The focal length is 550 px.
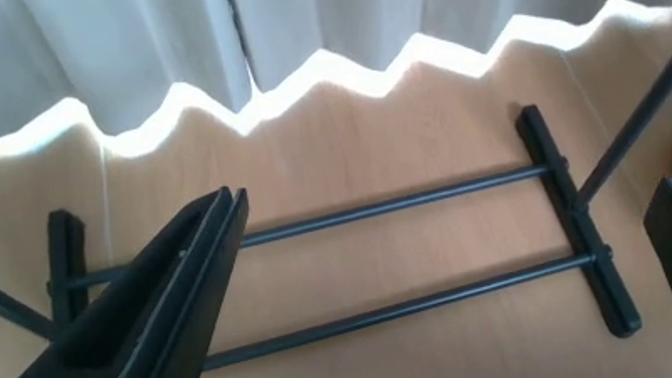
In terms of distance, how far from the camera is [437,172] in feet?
2.975

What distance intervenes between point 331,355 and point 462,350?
18.7 cm

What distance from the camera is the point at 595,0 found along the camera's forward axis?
99.4cm

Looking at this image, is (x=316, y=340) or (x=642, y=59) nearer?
(x=316, y=340)

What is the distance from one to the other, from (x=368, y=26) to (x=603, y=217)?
0.496 m

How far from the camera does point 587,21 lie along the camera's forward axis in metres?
1.035

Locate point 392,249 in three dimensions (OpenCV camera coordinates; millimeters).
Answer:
(89, 93, 841)

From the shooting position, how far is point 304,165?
92.7 cm

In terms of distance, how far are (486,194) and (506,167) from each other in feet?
0.219

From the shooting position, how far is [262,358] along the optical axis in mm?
771

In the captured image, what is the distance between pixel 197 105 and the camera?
99.3 cm

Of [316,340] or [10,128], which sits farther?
[10,128]

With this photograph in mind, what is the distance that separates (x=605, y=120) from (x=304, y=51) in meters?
0.545

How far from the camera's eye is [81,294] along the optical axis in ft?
2.688

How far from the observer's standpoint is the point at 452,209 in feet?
2.856

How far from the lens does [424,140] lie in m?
0.940

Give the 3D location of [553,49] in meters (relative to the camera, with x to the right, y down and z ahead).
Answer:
(0.421, -0.270, 1.029)

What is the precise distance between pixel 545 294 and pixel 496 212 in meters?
0.153

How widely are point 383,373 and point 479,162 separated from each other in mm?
389

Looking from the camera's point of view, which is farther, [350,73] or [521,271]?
[350,73]

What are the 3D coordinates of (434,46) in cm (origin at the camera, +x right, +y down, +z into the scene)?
(18.8, -26.9, 103.5)
